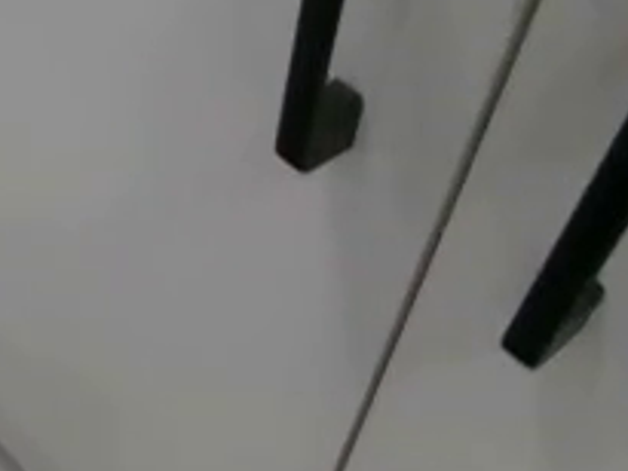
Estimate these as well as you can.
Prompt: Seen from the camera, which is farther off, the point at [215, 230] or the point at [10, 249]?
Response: point at [10, 249]

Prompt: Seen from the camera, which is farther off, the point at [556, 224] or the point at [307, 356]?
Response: point at [307, 356]

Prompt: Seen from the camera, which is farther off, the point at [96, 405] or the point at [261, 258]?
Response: point at [96, 405]

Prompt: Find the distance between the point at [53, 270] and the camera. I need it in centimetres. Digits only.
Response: 49.0

